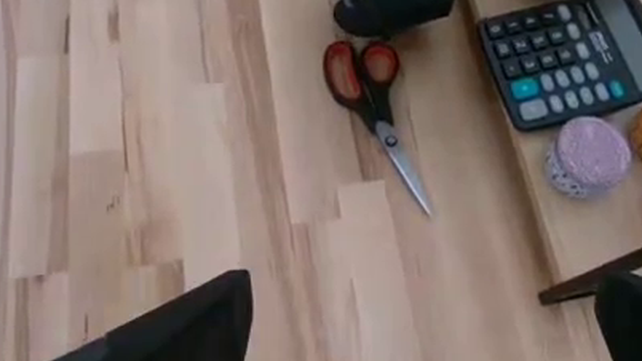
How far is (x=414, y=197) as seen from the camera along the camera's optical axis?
458 mm

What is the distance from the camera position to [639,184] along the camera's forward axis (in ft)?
1.38

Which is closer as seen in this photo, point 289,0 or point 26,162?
point 26,162

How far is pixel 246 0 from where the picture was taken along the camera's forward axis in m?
0.54

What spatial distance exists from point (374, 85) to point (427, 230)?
0.15 metres

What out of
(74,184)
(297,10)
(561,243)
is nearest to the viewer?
(561,243)

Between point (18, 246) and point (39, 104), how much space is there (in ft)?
0.43

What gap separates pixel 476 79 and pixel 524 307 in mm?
228

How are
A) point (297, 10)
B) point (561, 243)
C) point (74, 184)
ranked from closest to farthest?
1. point (561, 243)
2. point (74, 184)
3. point (297, 10)

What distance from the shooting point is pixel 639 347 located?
0.09 m

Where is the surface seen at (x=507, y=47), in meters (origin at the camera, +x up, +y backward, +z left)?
(0.119, -0.453, -0.167)

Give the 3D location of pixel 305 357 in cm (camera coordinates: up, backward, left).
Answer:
(-13.8, -40.3, 1.1)

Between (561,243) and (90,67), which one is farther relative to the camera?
(90,67)

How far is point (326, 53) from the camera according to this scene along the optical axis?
51.1 centimetres

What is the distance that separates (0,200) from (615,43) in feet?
1.77

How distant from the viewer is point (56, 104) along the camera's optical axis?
489mm

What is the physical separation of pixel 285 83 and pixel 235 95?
47 mm

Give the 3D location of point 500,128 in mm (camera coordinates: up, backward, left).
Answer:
(50, -488, -174)

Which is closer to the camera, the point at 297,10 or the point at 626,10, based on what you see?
the point at 626,10

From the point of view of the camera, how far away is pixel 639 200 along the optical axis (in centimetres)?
41.4

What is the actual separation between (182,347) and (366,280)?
0.36 m

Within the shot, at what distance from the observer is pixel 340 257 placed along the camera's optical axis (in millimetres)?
435

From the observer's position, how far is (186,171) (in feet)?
1.53
